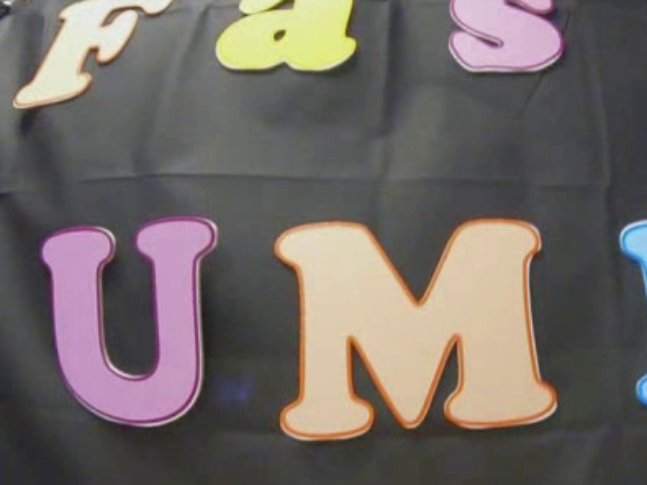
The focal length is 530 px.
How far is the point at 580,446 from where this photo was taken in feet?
1.76

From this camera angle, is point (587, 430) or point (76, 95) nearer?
point (587, 430)

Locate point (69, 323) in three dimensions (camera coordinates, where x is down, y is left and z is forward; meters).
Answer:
(0.115, 0.373, 0.689)

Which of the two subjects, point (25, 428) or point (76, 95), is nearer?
point (25, 428)

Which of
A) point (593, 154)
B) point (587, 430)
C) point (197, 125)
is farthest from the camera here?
point (197, 125)

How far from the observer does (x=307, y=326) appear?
2.037 feet

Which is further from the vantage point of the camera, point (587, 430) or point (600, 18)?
point (600, 18)

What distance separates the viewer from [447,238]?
63.2 centimetres

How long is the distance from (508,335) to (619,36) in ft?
1.88

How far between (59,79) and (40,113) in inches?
3.22

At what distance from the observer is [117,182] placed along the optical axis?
0.72m

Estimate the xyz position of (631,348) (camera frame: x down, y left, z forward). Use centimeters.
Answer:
(14.4, -38.2, 56.0)

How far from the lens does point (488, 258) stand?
609 mm

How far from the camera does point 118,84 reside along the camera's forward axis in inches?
30.78

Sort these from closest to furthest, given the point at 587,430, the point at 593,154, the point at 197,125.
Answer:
the point at 587,430 < the point at 593,154 < the point at 197,125

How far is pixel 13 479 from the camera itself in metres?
0.68

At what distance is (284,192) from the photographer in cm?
67.5

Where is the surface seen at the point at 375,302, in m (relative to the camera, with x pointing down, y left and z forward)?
(0.080, -0.061, 0.614)

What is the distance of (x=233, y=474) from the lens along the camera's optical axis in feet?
1.99

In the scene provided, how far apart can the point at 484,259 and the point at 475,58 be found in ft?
1.19

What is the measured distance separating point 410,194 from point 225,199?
0.24 meters

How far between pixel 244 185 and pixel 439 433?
431 millimetres

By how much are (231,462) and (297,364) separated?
174 millimetres
